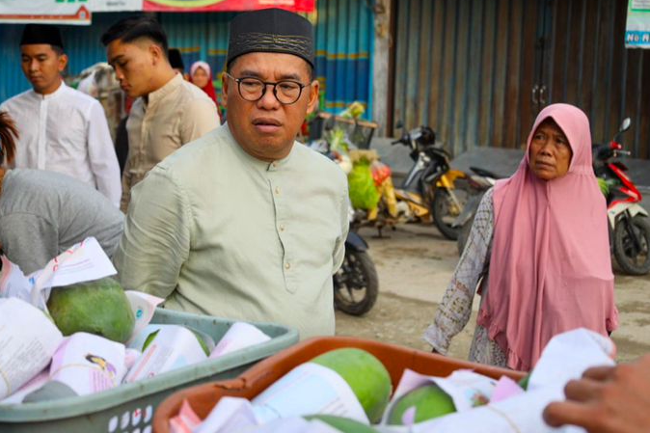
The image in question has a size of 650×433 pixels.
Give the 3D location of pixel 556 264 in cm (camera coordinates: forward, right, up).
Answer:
(346, 97, -20)

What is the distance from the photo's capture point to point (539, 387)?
1.18 m

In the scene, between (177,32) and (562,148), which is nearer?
(562,148)

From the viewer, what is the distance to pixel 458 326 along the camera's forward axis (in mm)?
3533

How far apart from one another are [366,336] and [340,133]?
283cm

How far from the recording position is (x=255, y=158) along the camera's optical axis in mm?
2363

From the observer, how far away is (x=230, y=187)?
2297mm

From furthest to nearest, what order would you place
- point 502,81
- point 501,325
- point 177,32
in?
point 177,32
point 502,81
point 501,325

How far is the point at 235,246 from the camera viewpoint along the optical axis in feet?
7.37

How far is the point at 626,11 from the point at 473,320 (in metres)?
5.00

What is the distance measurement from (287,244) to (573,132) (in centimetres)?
174

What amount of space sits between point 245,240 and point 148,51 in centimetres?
240

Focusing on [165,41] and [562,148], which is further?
[165,41]

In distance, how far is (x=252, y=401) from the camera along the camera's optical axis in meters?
1.33

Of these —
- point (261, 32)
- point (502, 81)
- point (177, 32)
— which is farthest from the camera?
point (177, 32)

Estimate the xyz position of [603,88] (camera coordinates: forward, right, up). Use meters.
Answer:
(9.67, 3.24, 1.50)

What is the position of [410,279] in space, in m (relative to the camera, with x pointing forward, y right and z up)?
(7.54, 0.77, -0.57)

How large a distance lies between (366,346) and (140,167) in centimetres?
321

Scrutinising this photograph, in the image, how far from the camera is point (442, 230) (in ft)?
30.6

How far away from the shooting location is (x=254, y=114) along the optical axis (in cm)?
226

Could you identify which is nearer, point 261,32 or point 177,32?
point 261,32

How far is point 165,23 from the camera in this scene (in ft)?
40.4

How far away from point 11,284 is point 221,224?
2.05ft
